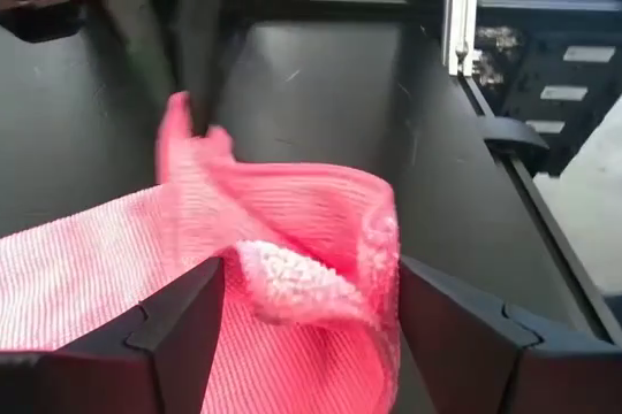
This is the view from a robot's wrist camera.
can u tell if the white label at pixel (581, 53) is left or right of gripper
Right.
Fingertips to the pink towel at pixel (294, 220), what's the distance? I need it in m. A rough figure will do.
0.03 m.
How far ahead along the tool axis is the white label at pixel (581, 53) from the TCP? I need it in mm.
310 mm.
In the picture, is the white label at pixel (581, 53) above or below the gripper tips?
Above.
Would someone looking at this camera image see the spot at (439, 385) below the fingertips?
Yes.
